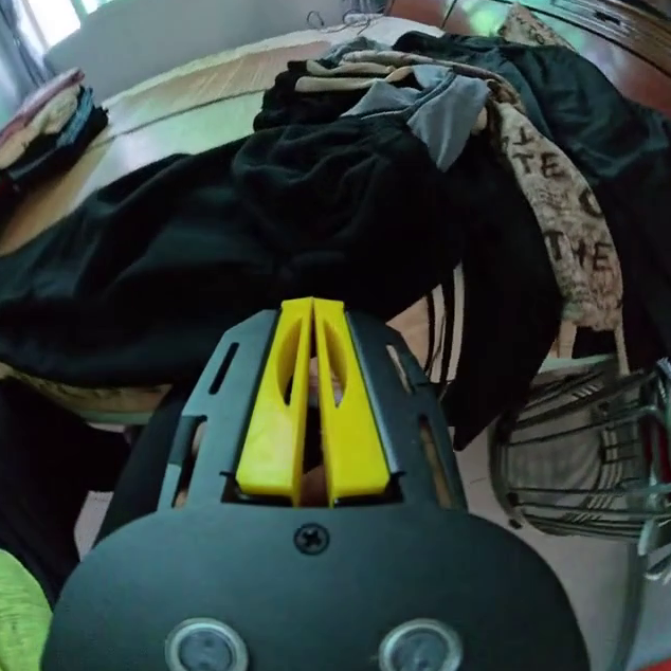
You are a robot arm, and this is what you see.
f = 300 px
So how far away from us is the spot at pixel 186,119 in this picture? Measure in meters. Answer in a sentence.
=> In this image, the depth of the spot at pixel 186,119 is roughly 0.535 m.
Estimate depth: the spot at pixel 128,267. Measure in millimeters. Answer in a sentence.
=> Along the camera's viewing axis, the spot at pixel 128,267 is 242 mm out.
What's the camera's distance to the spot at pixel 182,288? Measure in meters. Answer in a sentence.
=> The distance between the lens and the spot at pixel 182,288 is 0.230 m.
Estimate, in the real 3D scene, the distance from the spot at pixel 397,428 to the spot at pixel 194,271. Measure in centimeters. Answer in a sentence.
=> As the crow flies, the spot at pixel 397,428 to the spot at pixel 194,271 is 22.1 cm.
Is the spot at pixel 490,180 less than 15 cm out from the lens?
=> Nope.
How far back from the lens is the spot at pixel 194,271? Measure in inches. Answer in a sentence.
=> The camera sees the spot at pixel 194,271 at a depth of 9.1 in.
